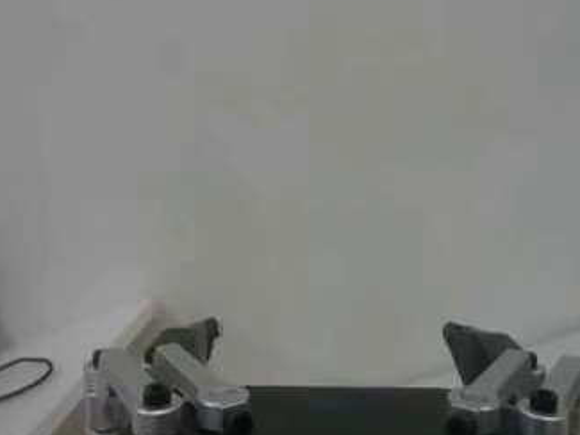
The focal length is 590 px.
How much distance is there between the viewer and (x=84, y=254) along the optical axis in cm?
75.2

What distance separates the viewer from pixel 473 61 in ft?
2.008

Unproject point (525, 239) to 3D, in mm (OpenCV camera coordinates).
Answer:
(265, 25, 651)

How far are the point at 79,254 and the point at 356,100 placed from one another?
0.397 meters

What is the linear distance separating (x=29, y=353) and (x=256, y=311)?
27.9 centimetres

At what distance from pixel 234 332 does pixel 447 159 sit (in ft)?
1.097

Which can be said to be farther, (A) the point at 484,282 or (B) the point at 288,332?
(B) the point at 288,332

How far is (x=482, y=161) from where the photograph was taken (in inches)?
25.12

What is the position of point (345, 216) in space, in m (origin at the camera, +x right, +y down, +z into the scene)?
(0.065, -0.002, 0.682)

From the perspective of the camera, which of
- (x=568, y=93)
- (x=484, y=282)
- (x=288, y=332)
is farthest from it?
(x=288, y=332)

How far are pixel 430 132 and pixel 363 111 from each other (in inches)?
3.10

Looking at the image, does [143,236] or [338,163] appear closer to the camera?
[338,163]

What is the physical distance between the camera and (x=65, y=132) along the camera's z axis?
71.8 cm

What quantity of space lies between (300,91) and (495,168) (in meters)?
0.232

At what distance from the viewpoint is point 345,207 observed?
68.0cm

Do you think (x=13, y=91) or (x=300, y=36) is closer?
(x=300, y=36)

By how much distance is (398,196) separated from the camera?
0.666m

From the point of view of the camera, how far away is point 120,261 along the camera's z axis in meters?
0.747

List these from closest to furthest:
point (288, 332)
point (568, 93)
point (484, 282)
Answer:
point (568, 93)
point (484, 282)
point (288, 332)

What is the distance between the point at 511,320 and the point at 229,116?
1.319ft

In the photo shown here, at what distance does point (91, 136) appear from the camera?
71.2 cm

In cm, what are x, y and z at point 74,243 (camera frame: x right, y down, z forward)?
(-27.1, 3.2, 75.2)

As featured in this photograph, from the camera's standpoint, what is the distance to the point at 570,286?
65.4 centimetres
